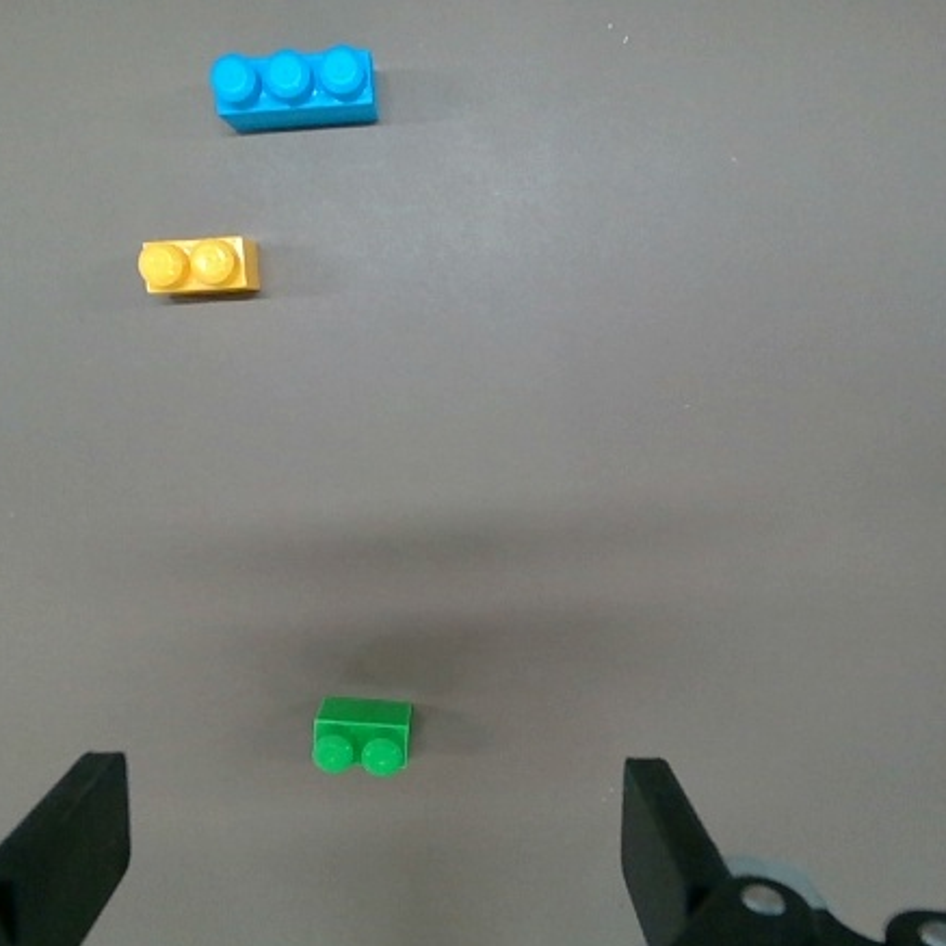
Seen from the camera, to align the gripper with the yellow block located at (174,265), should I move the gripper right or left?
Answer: left
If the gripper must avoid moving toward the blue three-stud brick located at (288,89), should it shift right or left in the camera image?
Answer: right
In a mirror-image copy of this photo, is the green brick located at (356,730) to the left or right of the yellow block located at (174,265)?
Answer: left
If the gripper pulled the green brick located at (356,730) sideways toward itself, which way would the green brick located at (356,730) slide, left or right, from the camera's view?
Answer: right
